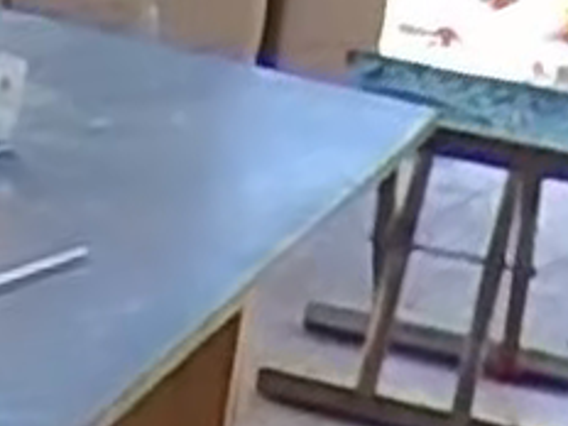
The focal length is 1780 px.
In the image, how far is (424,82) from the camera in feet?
5.574

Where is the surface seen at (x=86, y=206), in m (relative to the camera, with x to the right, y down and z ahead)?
(-0.103, -0.003, 0.930)

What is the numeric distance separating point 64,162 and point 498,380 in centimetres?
85.4

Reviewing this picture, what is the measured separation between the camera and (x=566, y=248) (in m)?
2.102

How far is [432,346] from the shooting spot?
5.952ft

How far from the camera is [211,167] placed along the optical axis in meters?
1.005

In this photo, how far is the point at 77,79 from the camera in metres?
1.090

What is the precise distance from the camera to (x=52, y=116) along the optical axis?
3.425 ft

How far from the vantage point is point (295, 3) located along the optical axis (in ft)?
7.194

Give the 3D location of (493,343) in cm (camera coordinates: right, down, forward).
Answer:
(20.5, 12.8, 177.9)

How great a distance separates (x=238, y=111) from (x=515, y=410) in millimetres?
717

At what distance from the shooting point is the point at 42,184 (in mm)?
942

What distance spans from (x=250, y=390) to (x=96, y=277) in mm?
824

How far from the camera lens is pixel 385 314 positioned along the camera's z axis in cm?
171.6

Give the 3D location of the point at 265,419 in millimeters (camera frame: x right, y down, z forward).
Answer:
(-17, 184, 1600)

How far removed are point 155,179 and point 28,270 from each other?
170 mm

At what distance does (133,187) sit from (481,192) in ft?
4.379

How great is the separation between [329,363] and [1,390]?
3.774ft
